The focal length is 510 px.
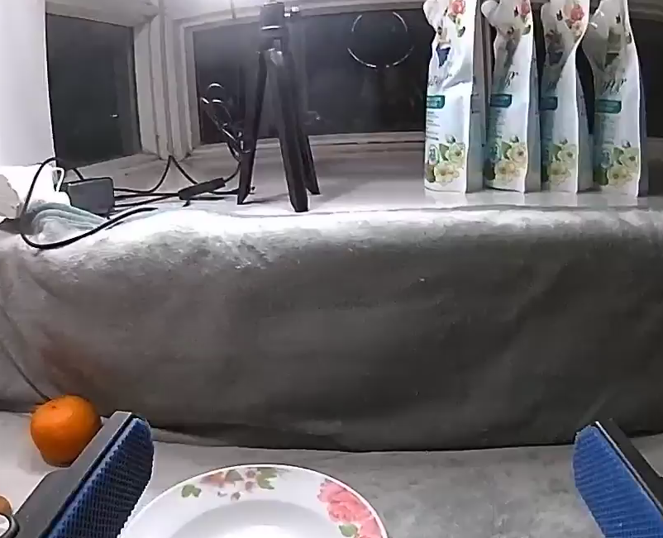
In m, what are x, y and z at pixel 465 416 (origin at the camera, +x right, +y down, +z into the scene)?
(0.111, 0.123, 0.400)

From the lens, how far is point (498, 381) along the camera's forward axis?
387mm

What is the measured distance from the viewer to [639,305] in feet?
1.132

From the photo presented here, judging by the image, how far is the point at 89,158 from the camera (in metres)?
1.016

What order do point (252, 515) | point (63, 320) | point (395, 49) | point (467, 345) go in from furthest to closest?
1. point (395, 49)
2. point (63, 320)
3. point (467, 345)
4. point (252, 515)

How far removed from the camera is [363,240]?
0.376 m

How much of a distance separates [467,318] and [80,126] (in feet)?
3.097

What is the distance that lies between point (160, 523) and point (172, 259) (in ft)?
0.674

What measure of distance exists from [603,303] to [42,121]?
817 mm

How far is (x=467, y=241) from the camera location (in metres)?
0.362

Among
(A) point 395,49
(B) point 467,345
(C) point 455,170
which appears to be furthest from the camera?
(A) point 395,49

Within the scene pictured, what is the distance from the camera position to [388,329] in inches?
15.21

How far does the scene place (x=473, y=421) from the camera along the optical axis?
40.0 cm

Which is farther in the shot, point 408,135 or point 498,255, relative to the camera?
point 408,135

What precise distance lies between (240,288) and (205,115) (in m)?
0.946

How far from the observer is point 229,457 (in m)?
0.421

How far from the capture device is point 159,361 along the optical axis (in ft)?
1.383

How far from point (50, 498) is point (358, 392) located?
0.345 m

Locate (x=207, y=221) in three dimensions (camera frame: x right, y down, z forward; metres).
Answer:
(-0.103, -0.039, 0.412)

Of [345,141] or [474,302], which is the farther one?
[345,141]

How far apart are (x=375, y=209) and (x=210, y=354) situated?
7.30 inches

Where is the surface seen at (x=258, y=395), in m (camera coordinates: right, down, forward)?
(-0.062, 0.106, 0.417)

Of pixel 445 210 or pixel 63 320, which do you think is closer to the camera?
pixel 445 210
